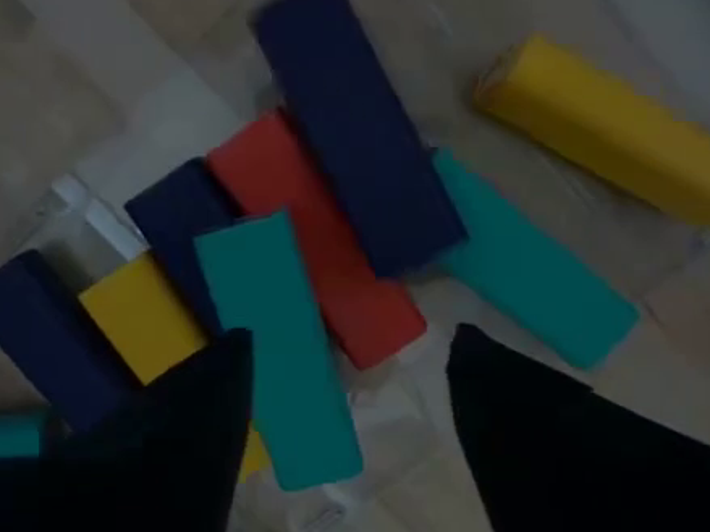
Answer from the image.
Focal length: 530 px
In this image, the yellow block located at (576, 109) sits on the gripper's right.
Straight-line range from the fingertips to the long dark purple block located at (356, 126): 5.2 centimetres.
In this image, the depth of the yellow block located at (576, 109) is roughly 12.4 centimetres.
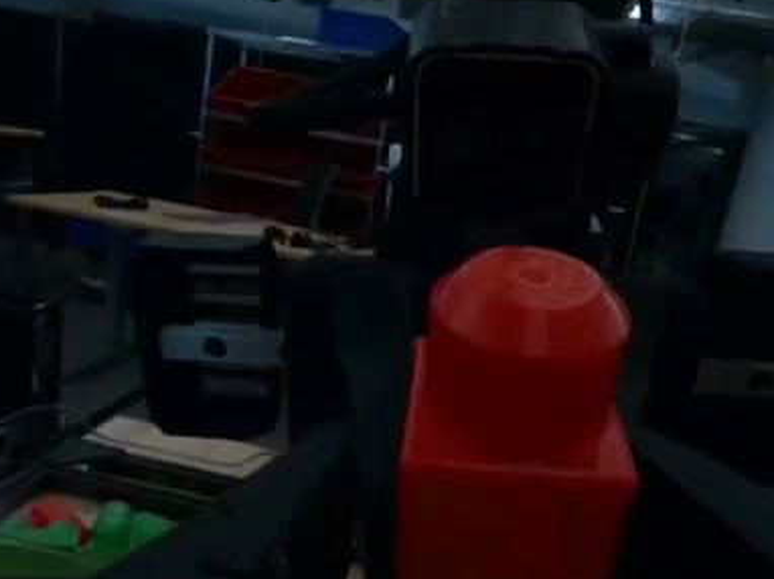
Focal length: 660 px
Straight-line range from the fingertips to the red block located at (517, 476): 2.8 centimetres.
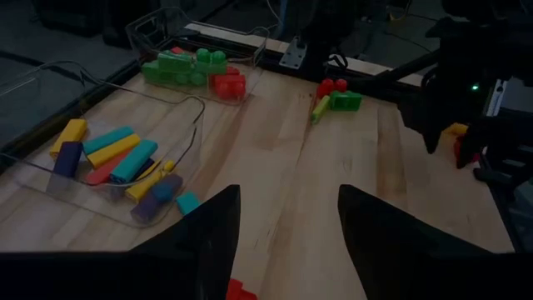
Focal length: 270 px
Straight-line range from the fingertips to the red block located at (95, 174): 35.4 centimetres.
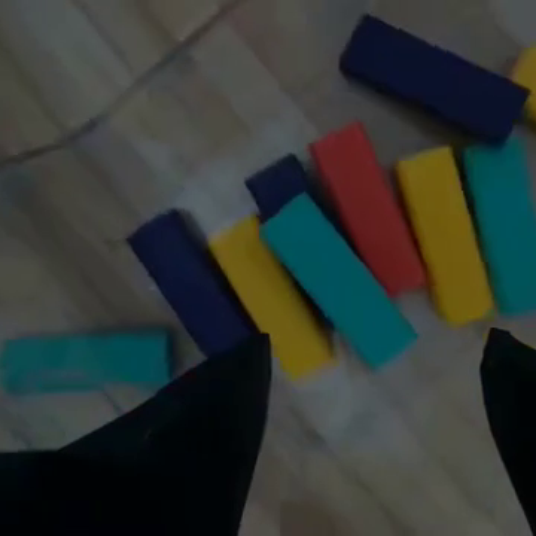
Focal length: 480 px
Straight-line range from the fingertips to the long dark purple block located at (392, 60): 13.3 centimetres.
